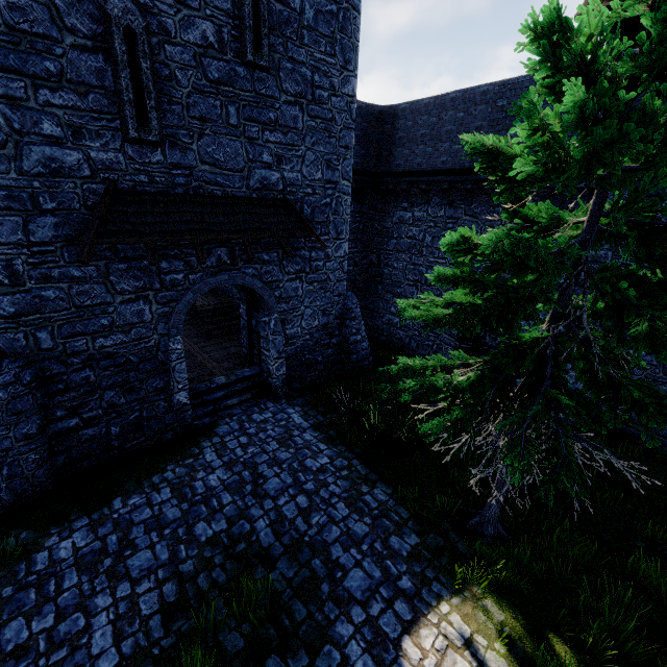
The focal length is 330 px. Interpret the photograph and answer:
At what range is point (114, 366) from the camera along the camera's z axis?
8.23 meters

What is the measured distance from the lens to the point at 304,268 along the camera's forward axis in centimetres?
1126

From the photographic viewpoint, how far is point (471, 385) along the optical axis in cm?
527

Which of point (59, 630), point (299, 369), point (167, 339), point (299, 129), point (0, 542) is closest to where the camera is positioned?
point (59, 630)

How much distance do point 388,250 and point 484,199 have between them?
16.3 feet

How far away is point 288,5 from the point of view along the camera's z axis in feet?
27.8

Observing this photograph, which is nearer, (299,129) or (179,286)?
(179,286)

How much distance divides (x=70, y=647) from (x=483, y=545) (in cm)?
696

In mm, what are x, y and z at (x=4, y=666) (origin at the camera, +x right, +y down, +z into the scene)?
(-4537, 4594, 4602)

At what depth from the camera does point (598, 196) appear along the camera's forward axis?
4379mm

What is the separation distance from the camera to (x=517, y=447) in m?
3.92

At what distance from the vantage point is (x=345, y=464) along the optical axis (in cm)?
852

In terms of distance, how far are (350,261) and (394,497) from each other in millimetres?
11627

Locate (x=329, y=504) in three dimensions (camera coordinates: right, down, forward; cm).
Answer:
(-8, 375, 730)

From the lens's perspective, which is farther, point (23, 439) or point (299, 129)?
point (299, 129)

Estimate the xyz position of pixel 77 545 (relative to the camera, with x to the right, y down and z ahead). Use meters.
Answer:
(-4.75, 3.94, 6.19)

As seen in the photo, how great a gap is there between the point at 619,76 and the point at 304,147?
301 inches

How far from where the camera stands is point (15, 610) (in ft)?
17.1

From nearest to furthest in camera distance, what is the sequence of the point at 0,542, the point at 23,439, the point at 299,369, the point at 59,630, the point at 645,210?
the point at 645,210 < the point at 59,630 < the point at 0,542 < the point at 23,439 < the point at 299,369

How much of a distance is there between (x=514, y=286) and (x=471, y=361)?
63.3 inches

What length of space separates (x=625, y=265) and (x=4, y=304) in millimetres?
15623

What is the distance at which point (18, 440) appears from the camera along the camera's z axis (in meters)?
6.96

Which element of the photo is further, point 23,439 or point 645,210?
point 23,439
